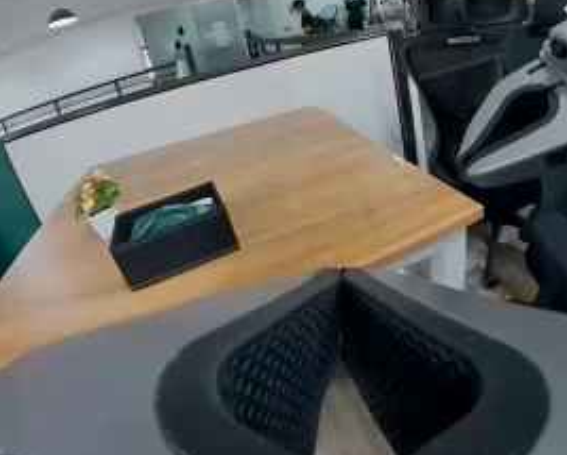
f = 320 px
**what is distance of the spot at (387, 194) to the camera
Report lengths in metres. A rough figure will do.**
Roughly 0.6 m.

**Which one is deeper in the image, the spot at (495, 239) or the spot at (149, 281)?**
The spot at (495, 239) is deeper.

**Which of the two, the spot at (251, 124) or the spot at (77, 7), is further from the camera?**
The spot at (77, 7) lies farther out.

